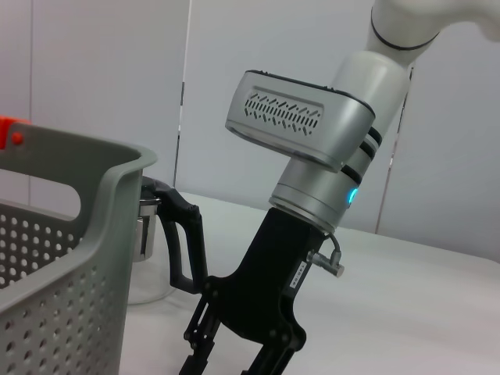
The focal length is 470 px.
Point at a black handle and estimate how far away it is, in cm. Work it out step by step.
Position in the image: (174, 210)
Edge pixels: (173, 188), (194, 293)
Apparent size = √((194 - 173)² + (293 - 188)²) = 107 px
True size ≈ 11.1 cm
Distance = focal length · true size / apparent size = 470 · 11.1 / 107 = 48.8 cm
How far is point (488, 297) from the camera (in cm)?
64.9
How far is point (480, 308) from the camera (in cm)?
61.3
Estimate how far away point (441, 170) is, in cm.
80.6
